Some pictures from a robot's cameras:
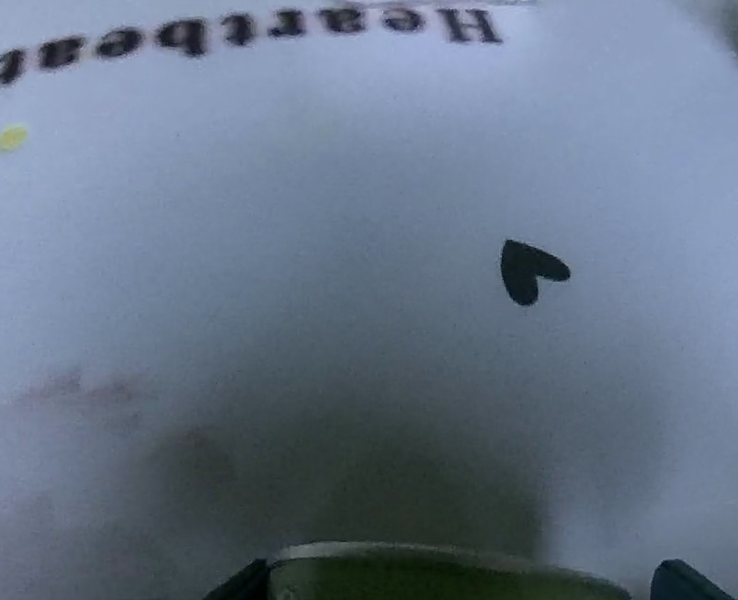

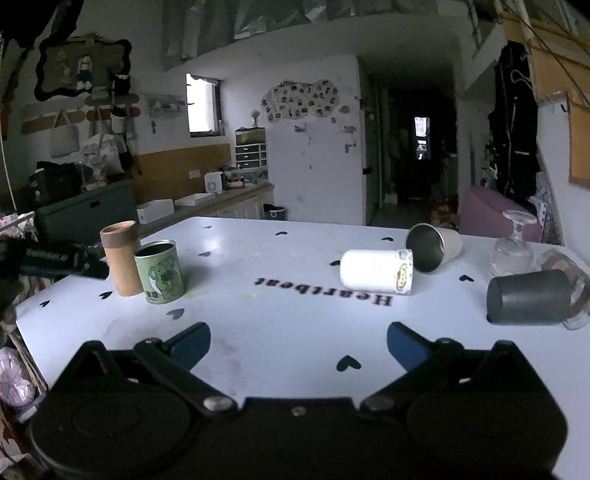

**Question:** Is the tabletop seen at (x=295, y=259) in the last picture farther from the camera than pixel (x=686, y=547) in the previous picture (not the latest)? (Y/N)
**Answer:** Y.

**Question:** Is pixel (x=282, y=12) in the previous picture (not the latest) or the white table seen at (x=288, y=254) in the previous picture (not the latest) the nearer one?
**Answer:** The white table seen at (x=288, y=254) in the previous picture (not the latest).

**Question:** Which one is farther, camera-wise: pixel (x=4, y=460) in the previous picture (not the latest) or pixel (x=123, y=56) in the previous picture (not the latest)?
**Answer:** Pixel (x=123, y=56) in the previous picture (not the latest).

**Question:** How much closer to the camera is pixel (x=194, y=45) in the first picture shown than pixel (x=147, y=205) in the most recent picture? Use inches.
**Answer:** 62.5 inches.

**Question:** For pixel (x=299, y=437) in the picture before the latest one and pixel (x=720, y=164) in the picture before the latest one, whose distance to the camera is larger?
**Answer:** Pixel (x=720, y=164) in the picture before the latest one.

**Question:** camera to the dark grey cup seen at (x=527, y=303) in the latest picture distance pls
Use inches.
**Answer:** 9.3 inches.

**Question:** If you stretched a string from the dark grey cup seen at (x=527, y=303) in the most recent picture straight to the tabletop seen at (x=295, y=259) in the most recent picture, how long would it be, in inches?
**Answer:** 15.4 inches.

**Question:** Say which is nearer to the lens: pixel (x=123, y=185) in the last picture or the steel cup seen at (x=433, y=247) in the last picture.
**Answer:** The steel cup seen at (x=433, y=247) in the last picture.

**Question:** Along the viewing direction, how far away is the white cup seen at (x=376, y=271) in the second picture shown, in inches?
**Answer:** 13.8 inches.

